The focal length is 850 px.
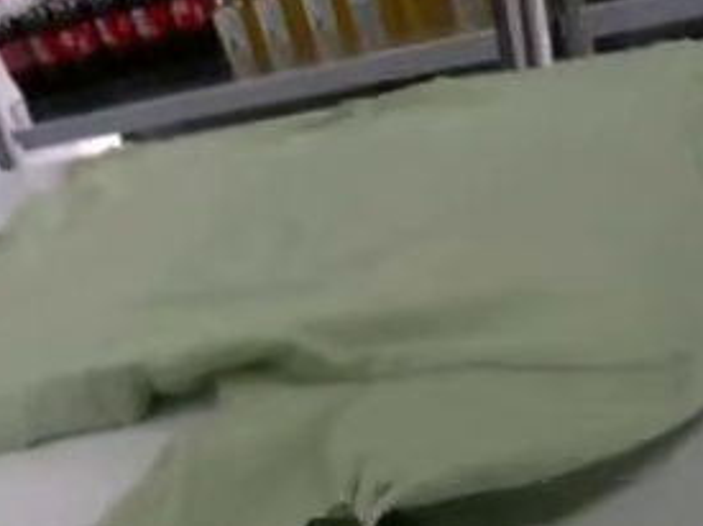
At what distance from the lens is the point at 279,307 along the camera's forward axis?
16.25 inches

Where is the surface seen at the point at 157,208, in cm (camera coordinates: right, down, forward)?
(-13.8, -3.8, 60.8)

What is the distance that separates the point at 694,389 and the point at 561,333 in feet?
0.19

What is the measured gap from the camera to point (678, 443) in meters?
0.27

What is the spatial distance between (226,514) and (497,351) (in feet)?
0.39

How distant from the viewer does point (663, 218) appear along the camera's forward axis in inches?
15.35

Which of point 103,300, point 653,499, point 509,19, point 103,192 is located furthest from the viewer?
point 509,19

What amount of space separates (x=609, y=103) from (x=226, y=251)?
0.26m

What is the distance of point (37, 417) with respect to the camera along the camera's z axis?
384 millimetres

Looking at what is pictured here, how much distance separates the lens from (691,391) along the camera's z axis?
0.28 metres

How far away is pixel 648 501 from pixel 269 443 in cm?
12.9

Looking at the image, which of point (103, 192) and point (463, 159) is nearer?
point (463, 159)

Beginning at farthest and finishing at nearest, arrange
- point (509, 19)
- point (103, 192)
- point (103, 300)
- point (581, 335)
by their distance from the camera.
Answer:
point (509, 19)
point (103, 192)
point (103, 300)
point (581, 335)

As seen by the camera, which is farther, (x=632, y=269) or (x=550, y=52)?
(x=550, y=52)

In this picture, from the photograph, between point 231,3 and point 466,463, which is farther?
point 231,3

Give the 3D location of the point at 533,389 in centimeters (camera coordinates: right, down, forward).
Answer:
(6.4, 4.5, 29.6)

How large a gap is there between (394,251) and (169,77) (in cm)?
103.4

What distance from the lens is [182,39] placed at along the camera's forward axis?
1360mm

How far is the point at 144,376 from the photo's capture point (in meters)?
0.38

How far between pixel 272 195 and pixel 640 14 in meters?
0.73

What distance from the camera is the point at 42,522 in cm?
31.8

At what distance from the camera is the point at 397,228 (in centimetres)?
46.1

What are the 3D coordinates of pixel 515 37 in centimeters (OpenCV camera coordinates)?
(20.5, -28.0, 109.3)
